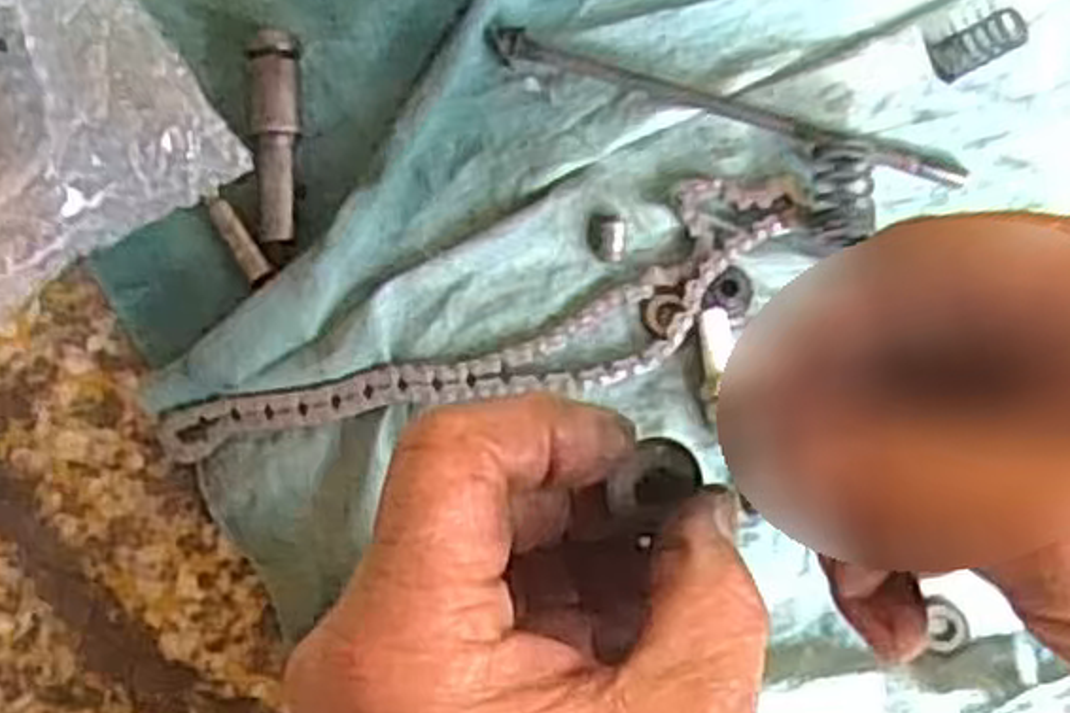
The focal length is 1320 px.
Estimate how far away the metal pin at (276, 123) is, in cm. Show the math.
Edges: (271, 27), (279, 245)
Actual size ~ 8.2 cm
Apparent size = sqrt((279 - 271)**2 + (245 - 27)**2) = 218 px
Depth = focal length * actual size / apparent size = 1320 * 8.2 / 218 = 49.7 cm
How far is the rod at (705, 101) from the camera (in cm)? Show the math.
Edges: (488, 37), (968, 171)
Actual size ~ 18.6 cm
Apparent size = sqrt((968 - 488)**2 + (171 - 37)**2) = 498 px
Depth = focal length * actual size / apparent size = 1320 * 18.6 / 498 = 49.3 cm
